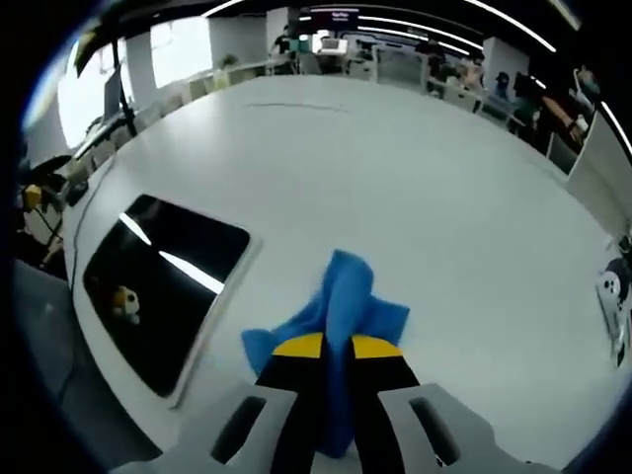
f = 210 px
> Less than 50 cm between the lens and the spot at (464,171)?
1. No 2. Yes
2. Yes
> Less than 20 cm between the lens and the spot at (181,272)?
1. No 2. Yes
2. Yes
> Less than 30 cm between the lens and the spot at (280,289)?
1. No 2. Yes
2. Yes
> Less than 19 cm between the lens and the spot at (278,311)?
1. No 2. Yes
2. Yes
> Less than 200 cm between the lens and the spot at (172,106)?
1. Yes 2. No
2. No
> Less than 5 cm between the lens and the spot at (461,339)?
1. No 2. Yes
1. No
